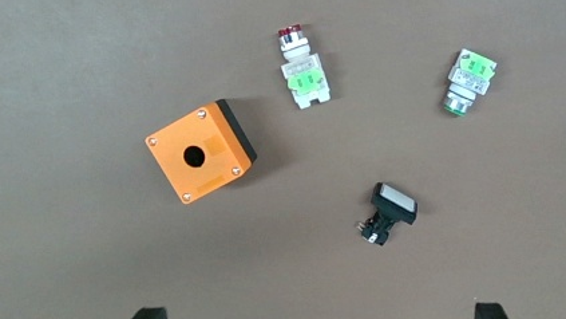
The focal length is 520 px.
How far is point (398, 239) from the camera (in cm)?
58.0
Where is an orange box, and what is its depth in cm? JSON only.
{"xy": [202, 152], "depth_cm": 51.0}
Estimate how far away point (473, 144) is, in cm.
55.7
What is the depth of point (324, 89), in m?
0.529
